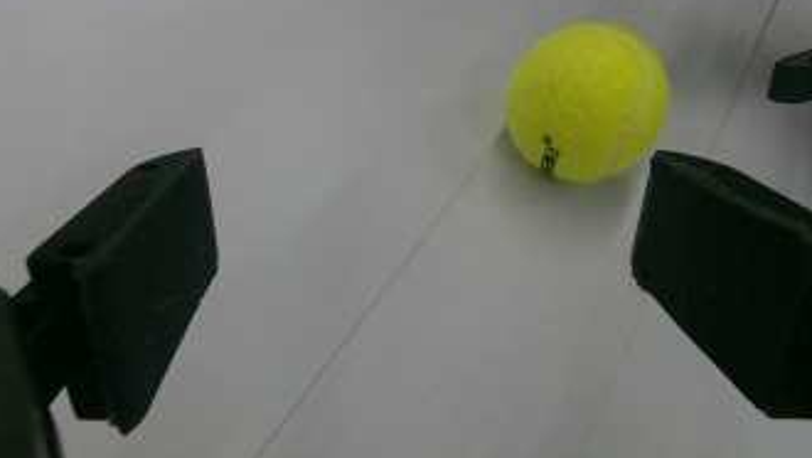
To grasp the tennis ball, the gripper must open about 6.2 centimeters.
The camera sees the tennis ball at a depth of 20.2 centimeters.
